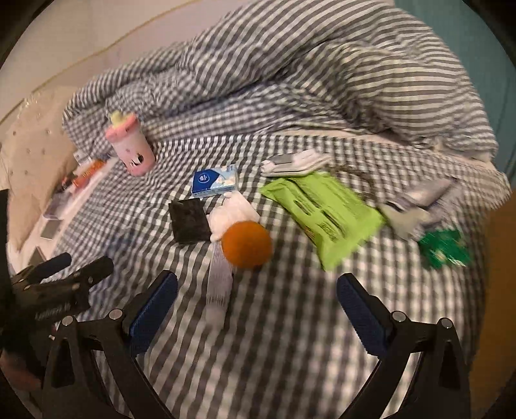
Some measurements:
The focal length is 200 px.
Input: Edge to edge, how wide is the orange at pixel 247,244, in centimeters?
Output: About 5.6 centimeters, judging by the image.
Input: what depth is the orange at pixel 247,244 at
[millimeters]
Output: It's roughly 206 millimeters from the lens.
